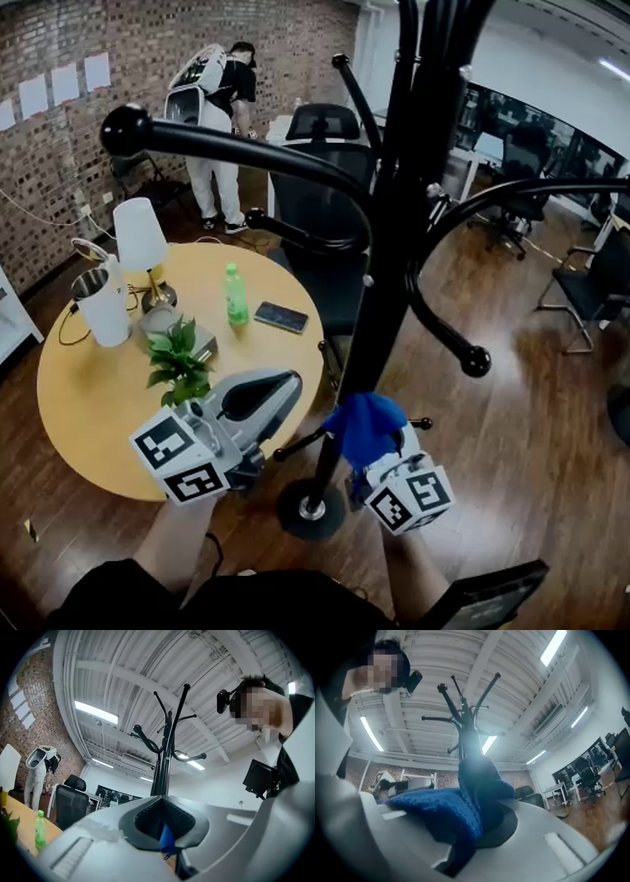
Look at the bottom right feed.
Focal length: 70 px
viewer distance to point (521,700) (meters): 1.49
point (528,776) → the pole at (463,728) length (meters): 5.63
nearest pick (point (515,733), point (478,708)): point (478,708)
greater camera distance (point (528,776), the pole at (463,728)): point (528,776)
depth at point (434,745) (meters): 2.47
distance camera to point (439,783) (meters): 2.41
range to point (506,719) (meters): 1.98
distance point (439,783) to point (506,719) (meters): 3.05
